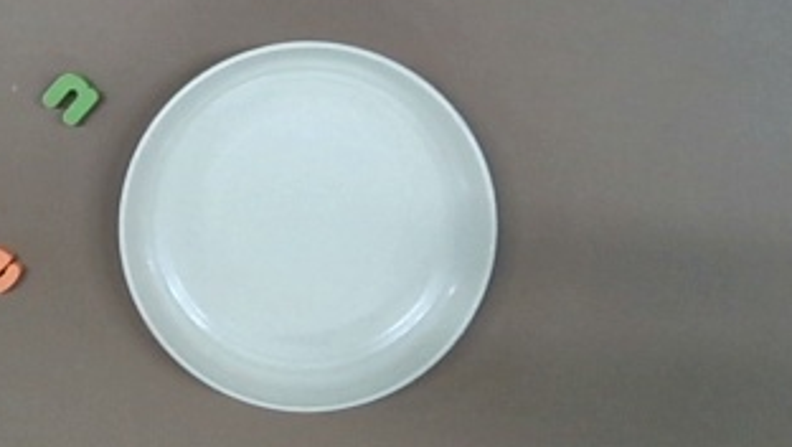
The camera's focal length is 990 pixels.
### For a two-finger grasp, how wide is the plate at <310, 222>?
0.199 meters

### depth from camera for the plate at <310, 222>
0.534 meters

